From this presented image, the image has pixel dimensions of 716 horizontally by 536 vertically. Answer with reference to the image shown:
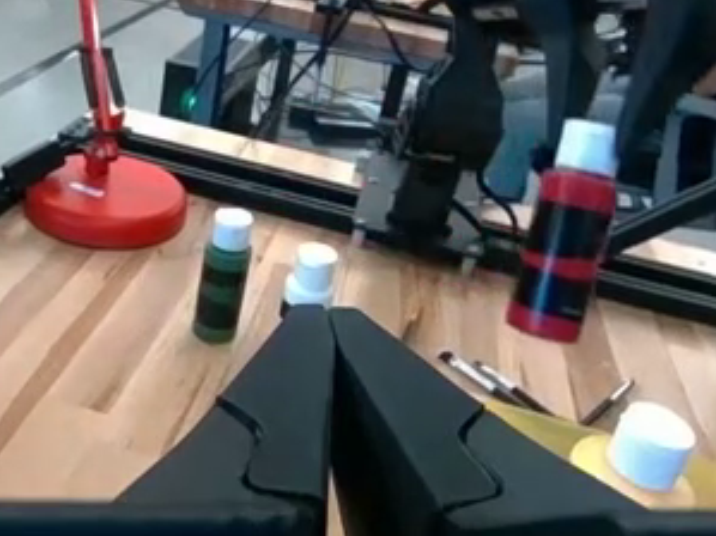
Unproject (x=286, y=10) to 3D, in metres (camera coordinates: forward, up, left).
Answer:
(1.914, 0.648, 0.182)

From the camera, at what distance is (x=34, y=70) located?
3831 mm

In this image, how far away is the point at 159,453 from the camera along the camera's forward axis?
1.566ft

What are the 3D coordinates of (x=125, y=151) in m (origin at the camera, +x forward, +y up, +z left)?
(0.840, 0.130, 0.261)

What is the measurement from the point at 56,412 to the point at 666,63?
39.7 centimetres

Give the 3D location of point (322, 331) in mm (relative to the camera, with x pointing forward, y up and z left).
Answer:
(97, -8, 5)

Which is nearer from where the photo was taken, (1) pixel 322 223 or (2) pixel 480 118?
(2) pixel 480 118

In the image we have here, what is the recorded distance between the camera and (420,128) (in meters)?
0.719

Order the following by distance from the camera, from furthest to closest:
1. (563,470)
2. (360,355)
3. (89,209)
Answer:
(89,209) → (360,355) → (563,470)

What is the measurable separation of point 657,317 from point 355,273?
0.302m

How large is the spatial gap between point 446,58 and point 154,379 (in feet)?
1.275

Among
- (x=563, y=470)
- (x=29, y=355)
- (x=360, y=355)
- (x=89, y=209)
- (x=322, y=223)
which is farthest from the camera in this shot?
(x=322, y=223)

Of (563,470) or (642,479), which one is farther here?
(642,479)

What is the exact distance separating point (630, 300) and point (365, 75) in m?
3.189

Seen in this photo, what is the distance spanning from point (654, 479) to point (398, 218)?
491 mm

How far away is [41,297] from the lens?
58.1 centimetres

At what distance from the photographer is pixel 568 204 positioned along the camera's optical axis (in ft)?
1.194

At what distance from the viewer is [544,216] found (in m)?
0.371

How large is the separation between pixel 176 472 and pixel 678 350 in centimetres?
75.4

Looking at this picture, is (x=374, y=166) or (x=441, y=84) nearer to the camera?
(x=441, y=84)

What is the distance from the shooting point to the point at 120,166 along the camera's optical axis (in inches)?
29.65

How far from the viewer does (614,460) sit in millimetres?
333

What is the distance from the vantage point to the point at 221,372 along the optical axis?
559mm
